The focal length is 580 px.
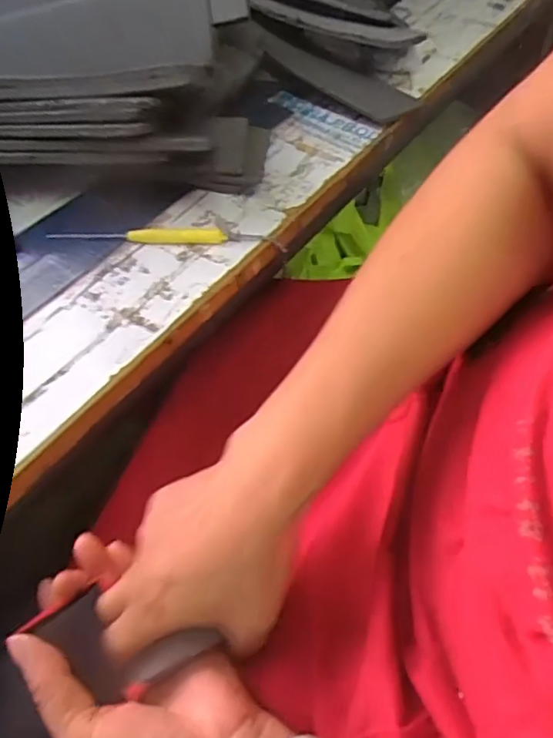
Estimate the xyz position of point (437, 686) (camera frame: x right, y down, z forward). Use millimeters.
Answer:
(76, 149, 273)

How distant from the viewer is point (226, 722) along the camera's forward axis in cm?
27.5

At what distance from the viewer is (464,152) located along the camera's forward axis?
0.29m

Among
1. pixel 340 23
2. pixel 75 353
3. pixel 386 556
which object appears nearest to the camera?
pixel 386 556

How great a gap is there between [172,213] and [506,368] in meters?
0.30

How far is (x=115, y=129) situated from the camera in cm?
42.0

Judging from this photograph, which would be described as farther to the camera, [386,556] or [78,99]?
[78,99]

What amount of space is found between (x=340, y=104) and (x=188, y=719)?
516 mm

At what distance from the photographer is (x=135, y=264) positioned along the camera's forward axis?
444mm

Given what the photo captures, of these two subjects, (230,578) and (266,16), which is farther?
(266,16)

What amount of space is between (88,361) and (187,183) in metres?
0.19

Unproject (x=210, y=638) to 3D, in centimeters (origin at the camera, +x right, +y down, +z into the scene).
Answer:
(-3.4, 13.9, 30.0)

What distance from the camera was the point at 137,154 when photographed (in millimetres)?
434

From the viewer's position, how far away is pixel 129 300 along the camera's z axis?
0.42 metres

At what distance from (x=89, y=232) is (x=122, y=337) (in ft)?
0.36

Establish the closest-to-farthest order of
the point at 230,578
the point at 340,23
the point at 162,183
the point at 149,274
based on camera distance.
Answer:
the point at 230,578
the point at 149,274
the point at 162,183
the point at 340,23

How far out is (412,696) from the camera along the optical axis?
27.7 cm

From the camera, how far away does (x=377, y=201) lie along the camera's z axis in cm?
98.1

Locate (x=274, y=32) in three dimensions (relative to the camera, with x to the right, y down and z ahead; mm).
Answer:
(-2, -332, 574)

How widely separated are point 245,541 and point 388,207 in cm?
84.4

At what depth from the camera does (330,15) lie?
1.861ft

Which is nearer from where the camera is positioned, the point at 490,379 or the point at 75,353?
the point at 490,379

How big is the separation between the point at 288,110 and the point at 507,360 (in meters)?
0.38
